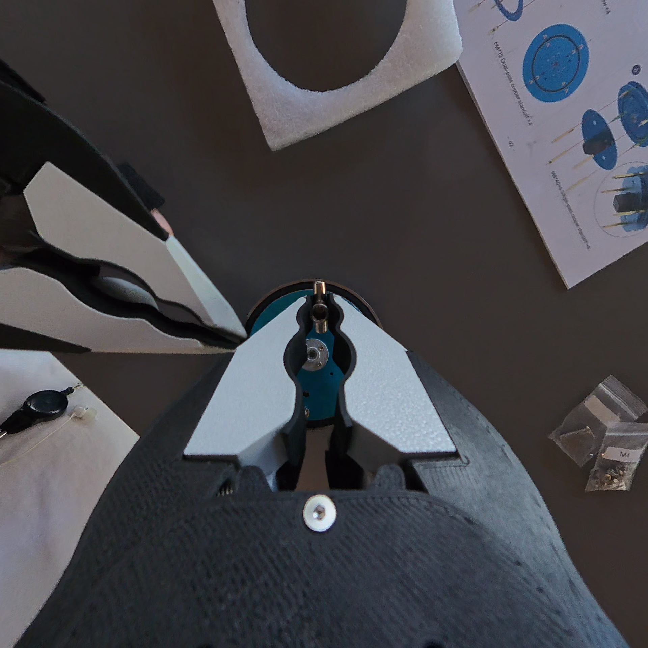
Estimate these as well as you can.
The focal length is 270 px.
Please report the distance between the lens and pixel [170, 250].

~116 mm

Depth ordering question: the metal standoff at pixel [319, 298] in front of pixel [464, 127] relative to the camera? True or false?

True

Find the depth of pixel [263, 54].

~163 mm

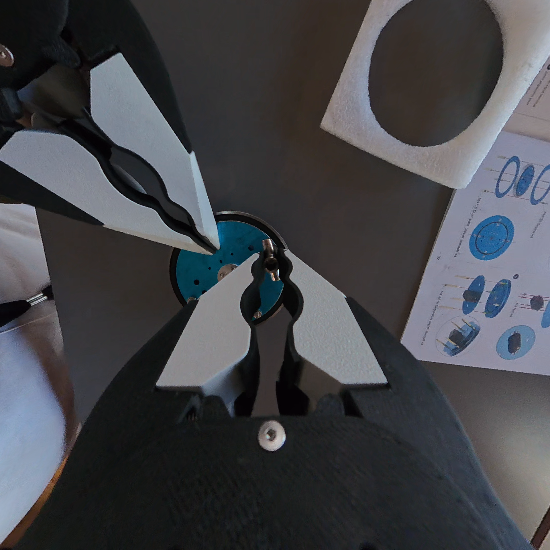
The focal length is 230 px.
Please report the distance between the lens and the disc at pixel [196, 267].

~170 mm

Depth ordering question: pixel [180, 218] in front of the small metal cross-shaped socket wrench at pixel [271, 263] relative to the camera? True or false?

False

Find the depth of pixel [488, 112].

~159 mm

